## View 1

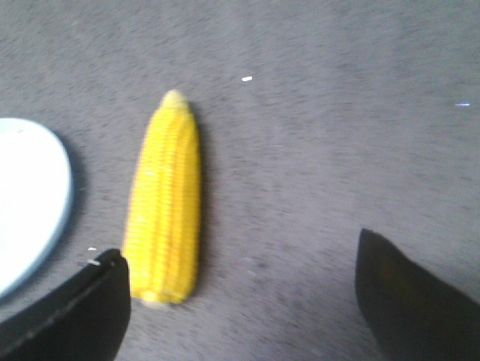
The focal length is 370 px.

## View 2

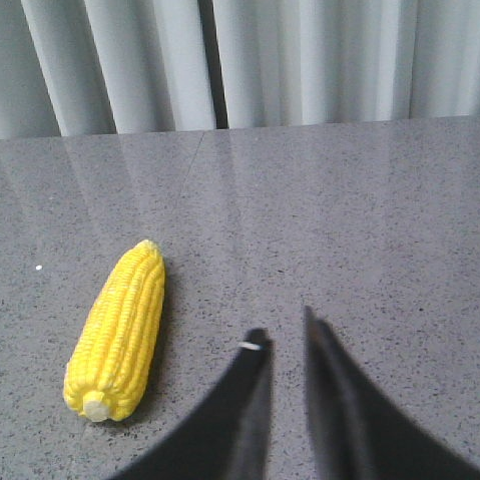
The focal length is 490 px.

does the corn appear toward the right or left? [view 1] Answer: Left.
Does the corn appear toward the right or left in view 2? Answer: Left.
